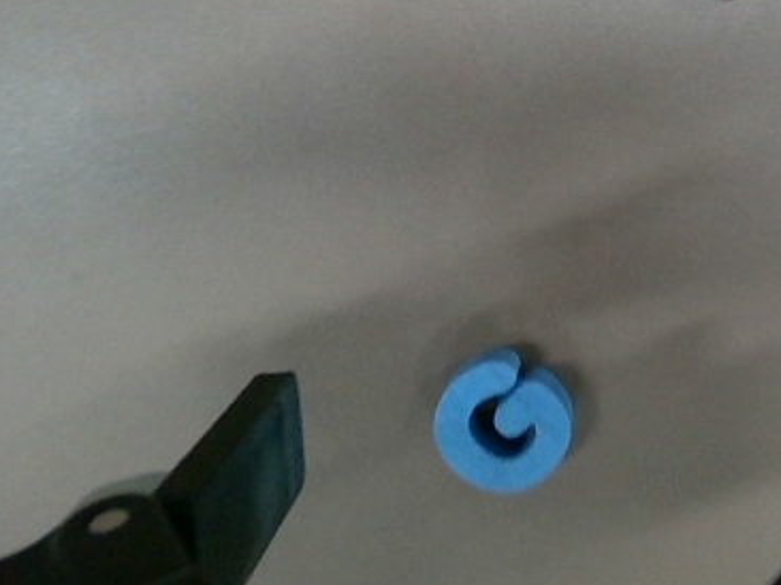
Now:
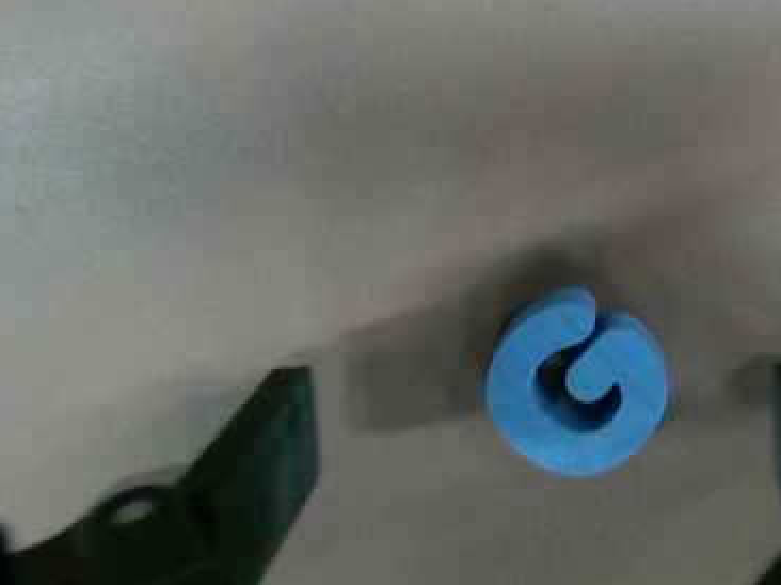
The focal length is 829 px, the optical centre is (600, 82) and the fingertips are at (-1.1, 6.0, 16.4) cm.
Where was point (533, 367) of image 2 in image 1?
[470, 409]
